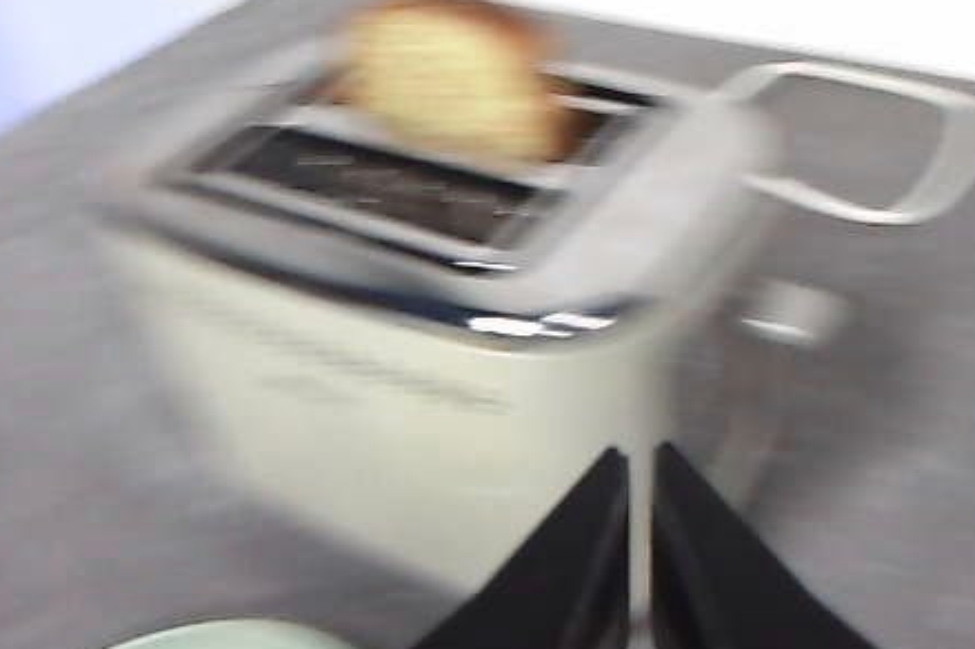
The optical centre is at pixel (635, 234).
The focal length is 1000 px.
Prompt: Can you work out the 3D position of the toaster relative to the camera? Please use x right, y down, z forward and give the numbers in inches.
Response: (-2.9, 1.3, 12.5)

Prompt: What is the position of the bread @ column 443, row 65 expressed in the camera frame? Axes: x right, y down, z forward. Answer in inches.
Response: (-2.9, -2.6, 15.2)

